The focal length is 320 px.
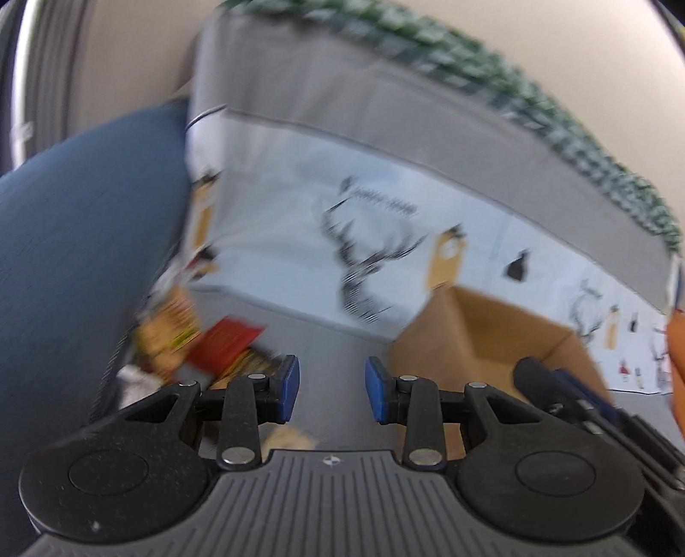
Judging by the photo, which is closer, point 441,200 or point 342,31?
point 342,31

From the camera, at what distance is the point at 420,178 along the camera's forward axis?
503mm

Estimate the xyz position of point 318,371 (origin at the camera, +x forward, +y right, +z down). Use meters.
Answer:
(0.360, -0.018, 0.098)

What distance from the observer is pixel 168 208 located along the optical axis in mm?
310

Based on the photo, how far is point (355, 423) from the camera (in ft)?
1.063

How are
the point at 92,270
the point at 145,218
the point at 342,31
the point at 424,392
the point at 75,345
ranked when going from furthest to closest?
the point at 342,31 → the point at 145,218 → the point at 92,270 → the point at 75,345 → the point at 424,392

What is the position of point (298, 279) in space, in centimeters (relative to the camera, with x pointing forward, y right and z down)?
(46.8, -5.2, -1.0)

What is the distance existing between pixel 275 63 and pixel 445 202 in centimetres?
36.6

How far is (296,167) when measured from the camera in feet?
1.538

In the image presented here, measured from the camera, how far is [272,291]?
43.2cm

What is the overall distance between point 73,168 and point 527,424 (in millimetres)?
344

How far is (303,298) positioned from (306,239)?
10.0 cm

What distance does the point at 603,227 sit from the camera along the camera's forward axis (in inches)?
23.03

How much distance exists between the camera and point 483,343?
1.350 ft

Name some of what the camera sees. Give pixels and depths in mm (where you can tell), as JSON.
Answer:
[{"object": "blue armrest", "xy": [86, 257], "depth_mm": 179}, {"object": "orange cushion", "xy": [677, 364]}, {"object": "open cardboard box", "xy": [492, 339], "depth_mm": 406}]

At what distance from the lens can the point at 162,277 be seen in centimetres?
35.2

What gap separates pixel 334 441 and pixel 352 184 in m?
0.377

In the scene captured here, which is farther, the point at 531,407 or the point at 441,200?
the point at 441,200
